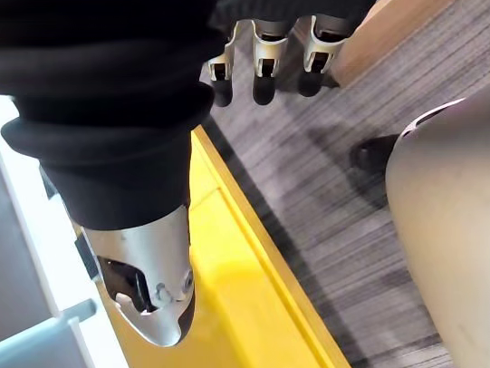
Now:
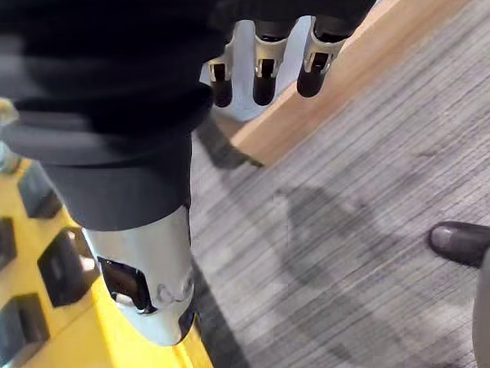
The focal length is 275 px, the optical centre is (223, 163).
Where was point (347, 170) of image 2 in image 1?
[433, 88]
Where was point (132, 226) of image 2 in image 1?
on the gripper
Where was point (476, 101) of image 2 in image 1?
out of view
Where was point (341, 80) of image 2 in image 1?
out of view
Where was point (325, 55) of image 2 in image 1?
on the gripper
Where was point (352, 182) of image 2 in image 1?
[439, 101]
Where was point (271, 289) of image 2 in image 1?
[337, 215]
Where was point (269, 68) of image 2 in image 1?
on the gripper
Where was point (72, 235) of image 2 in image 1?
hidden
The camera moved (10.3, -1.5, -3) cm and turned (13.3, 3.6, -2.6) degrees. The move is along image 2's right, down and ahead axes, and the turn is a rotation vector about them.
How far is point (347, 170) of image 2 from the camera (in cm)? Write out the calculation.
In image 1: (433, 88)
Lens distortion: small
With the camera's turn undone = (433, 88) rotated by (-13.3, -3.6, 2.6) degrees = (403, 164)
Parallax in x = 403 − 347 = 56 px
Pixels from centre = 403 − 223 = 180 px
Depth = (focal length × move right − pixels from centre × move ahead) / parallax = (275 × 10.3 − 180 × (-3)) / 56 = (2832.5 − (-540)) / 56 = 3372.5 / 56 = 60.2 cm
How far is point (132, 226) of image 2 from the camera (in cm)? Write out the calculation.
In image 1: it moves with the camera, so can't triangulate
Depth by eye ≈ 6.2 cm
